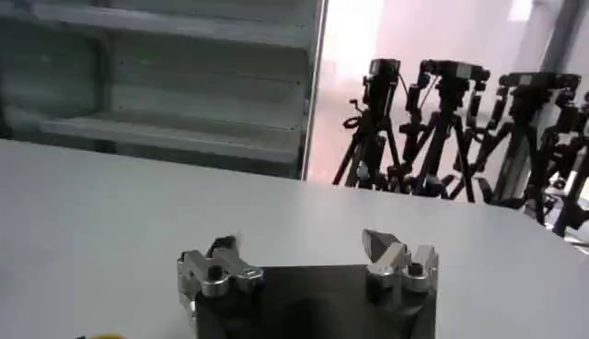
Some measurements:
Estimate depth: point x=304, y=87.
Approximately 129 cm.
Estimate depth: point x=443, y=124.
Approximately 109 cm.
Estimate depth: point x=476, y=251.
Approximately 38 cm.
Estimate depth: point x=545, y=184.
Approximately 105 cm.
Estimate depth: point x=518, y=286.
Approximately 31 cm.
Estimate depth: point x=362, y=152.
Approximately 107 cm.
